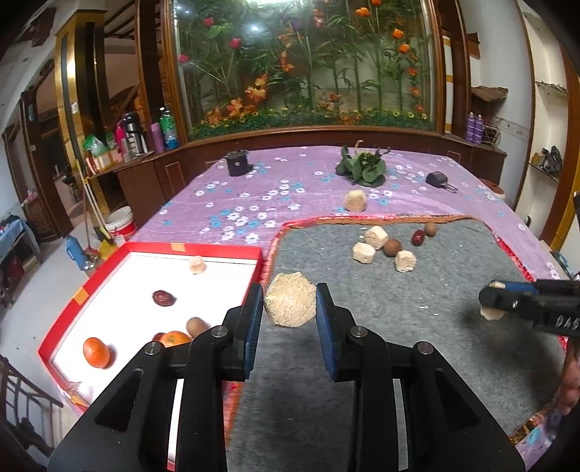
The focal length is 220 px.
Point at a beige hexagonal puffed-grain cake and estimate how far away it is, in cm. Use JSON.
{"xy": [290, 295], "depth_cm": 10.5}
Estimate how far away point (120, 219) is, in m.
1.562
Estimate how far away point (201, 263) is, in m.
0.284
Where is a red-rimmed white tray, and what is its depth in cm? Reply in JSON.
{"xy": [113, 308], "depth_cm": 22.6}
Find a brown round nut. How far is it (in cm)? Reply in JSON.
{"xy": [391, 246], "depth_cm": 26.4}
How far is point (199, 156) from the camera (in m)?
1.405
